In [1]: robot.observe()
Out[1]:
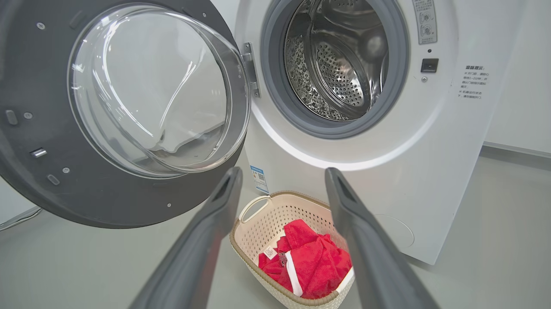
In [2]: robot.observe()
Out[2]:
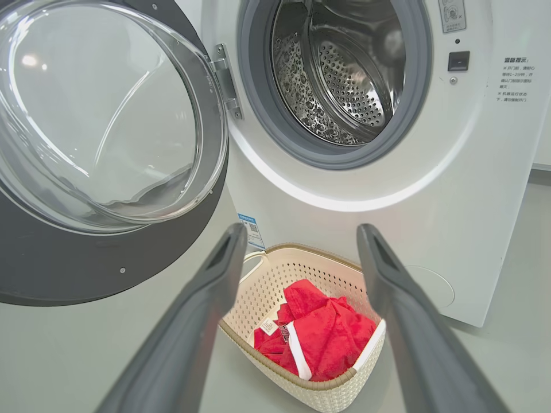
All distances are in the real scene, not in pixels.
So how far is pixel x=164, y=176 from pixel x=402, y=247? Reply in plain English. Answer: Straight line: 41.2 cm.
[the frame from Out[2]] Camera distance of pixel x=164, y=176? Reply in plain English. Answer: 43.1 cm from the camera.
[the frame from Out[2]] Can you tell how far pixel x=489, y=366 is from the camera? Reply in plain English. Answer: It's 43.6 cm away.
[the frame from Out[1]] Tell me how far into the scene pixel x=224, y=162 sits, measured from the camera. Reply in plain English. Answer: 50.3 cm.
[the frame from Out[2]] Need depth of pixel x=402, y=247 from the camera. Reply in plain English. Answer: Close to 48.7 cm.
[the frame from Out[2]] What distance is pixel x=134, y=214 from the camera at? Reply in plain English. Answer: Maybe 37.8 cm.
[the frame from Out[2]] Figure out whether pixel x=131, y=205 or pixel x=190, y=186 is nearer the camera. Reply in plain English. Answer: It looks like pixel x=131, y=205 is nearer.
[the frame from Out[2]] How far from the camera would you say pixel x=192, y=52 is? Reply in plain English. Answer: About 43.1 cm.
